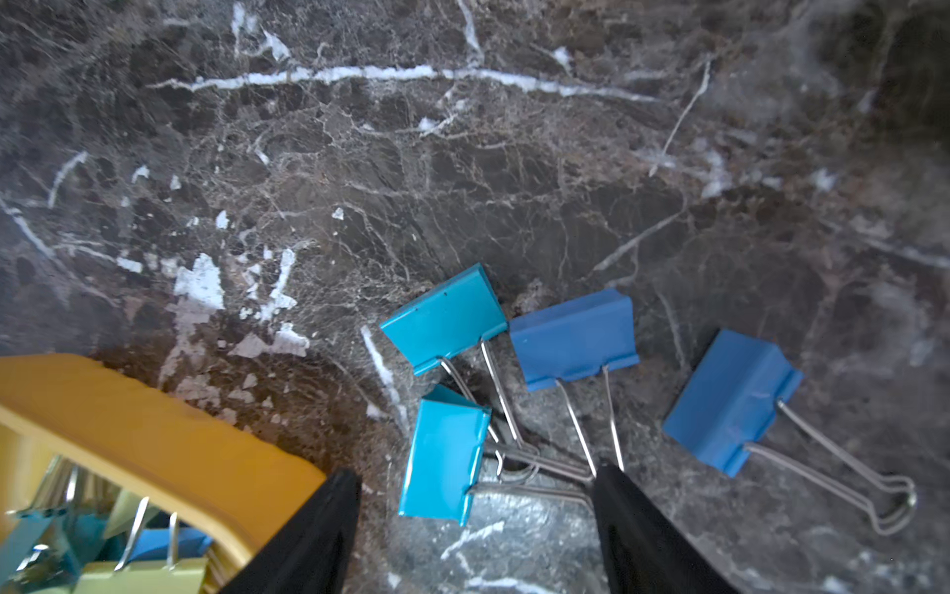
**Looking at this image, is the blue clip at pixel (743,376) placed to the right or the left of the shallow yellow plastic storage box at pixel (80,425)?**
right

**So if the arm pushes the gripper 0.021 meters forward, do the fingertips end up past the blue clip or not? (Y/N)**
N.

